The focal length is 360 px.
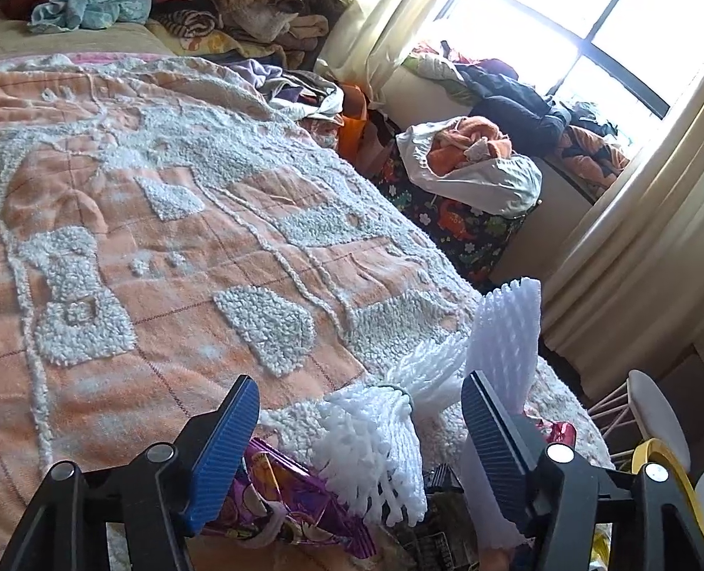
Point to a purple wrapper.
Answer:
[292,514]

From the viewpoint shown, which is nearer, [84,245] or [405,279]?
[84,245]

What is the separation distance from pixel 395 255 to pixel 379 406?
7.66 inches

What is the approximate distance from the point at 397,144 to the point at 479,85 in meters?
0.58

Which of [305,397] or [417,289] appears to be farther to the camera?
[417,289]

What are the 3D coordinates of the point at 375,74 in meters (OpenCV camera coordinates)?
(0.104, -0.945, 1.423)

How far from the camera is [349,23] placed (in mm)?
1347

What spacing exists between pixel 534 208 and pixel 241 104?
0.99 meters

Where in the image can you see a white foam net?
[380, 449]

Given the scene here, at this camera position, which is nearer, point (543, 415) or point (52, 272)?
point (52, 272)

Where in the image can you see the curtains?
(668, 203)

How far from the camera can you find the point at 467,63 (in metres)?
1.48

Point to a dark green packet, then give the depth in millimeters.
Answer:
(439, 561), 121 millimeters

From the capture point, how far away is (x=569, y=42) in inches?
58.61

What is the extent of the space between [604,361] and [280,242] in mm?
1427

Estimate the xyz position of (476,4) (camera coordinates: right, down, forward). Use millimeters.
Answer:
(804, -1844, 1724)

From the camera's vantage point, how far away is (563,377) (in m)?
1.32

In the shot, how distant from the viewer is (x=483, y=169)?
0.98 m

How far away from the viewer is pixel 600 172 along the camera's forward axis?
110.0 cm

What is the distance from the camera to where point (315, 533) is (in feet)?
0.33

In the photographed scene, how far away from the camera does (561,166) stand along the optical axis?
1.20 m
